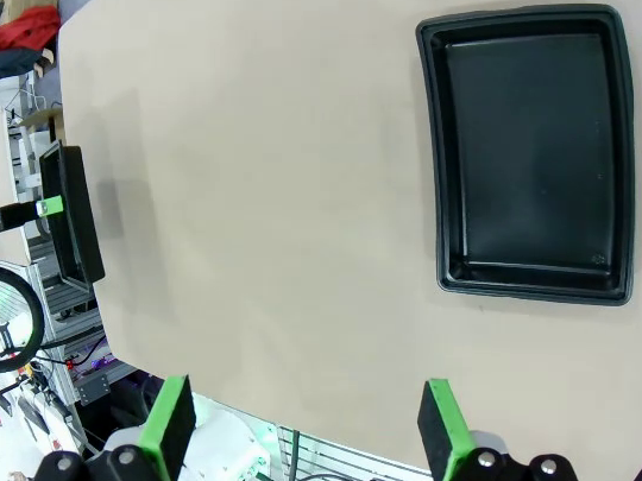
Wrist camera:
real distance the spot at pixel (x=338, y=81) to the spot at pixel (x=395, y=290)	18.1 cm
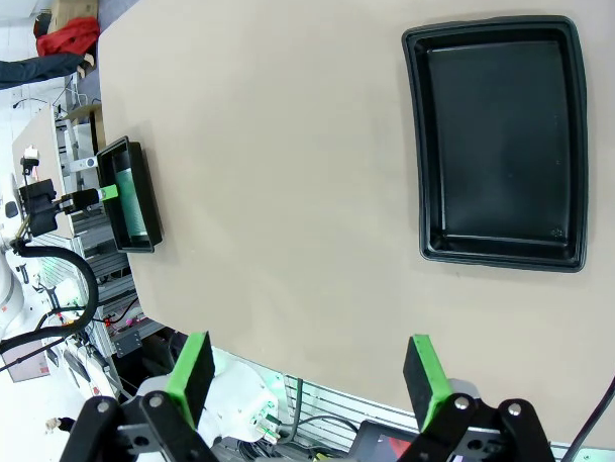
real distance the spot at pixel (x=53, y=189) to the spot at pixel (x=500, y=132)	63.9 cm
